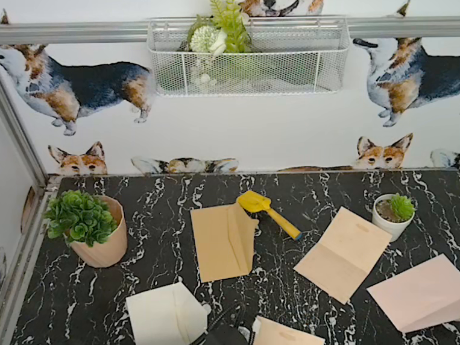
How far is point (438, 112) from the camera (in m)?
1.142
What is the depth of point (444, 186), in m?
1.220
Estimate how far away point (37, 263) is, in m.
1.065
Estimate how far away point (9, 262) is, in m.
1.114
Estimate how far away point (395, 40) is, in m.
1.000
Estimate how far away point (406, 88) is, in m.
1.092
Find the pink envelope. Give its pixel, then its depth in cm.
(434, 292), 101.2 cm
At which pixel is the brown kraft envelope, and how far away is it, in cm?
(225, 235), 110.5 cm
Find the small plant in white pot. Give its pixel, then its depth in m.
(395, 212), 1.027 m
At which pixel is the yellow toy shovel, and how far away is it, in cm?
(255, 202), 115.1 cm
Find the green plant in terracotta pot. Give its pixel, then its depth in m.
(96, 226), 0.929 m
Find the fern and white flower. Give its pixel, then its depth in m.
(216, 34), 0.834 m
